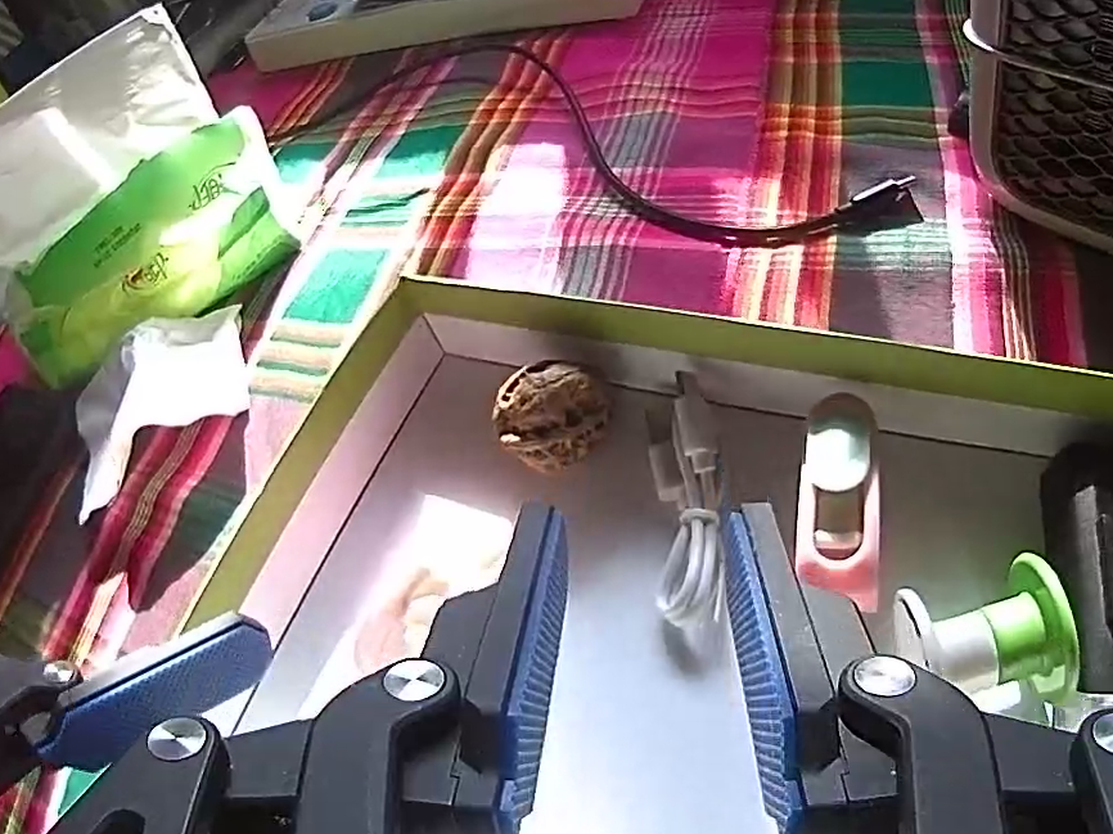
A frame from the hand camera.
Could you estimate how far the walnut is from the camera in mm?
Answer: Roughly 190mm.
I'd like to know the width of the walnut. Report lengths in mm.
Answer: Roughly 28mm.
